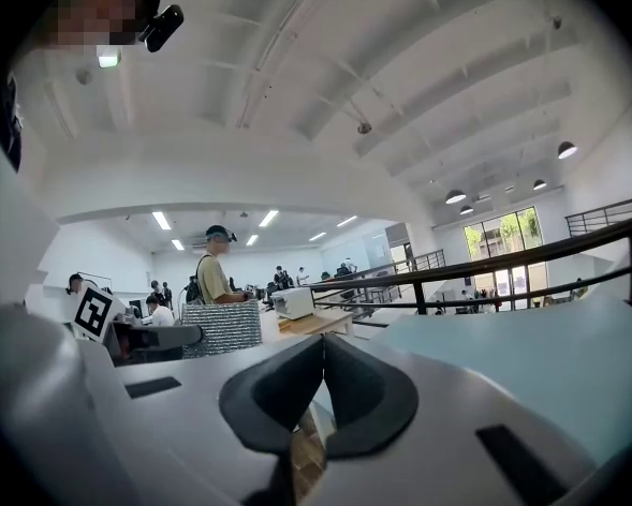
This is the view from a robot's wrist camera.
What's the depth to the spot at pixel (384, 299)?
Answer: ~358.6 centimetres
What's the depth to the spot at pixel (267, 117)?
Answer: ~211.6 centimetres
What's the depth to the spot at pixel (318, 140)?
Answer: ~284.1 centimetres
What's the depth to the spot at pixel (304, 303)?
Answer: ~152.3 centimetres
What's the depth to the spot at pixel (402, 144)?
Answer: ~316.9 centimetres
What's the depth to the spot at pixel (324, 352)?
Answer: ~9.9 centimetres
